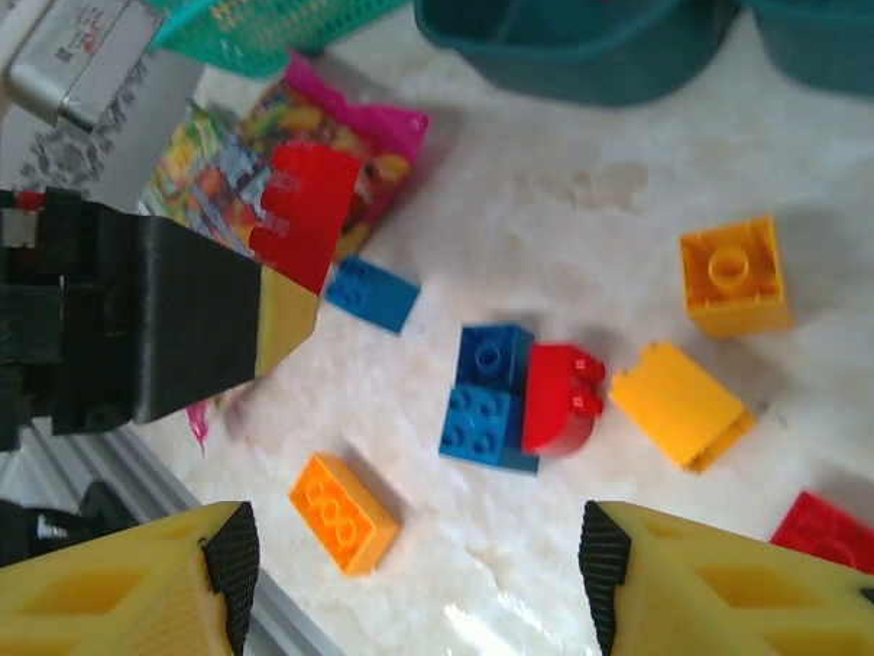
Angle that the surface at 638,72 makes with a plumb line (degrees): 13 degrees
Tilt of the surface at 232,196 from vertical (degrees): 82 degrees
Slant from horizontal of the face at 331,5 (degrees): 74 degrees
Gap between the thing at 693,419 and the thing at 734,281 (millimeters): 11 millimetres
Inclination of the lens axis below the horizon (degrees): 51 degrees
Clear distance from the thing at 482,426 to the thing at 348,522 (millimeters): 61 millimetres
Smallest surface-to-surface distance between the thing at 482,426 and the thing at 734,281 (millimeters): 75 millimetres
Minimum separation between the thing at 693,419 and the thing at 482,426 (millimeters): 38 millimetres
